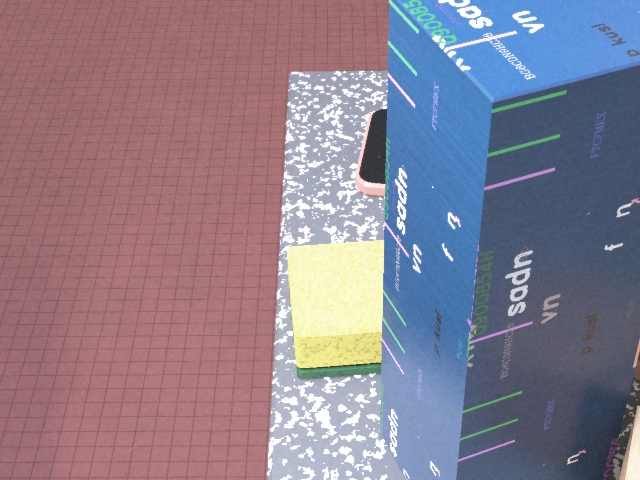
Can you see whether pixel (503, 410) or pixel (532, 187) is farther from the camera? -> Pixel (503, 410).
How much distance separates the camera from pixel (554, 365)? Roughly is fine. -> 15 inches.
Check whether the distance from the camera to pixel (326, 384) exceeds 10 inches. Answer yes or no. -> Yes.
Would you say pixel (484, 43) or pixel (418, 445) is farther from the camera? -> Pixel (418, 445).
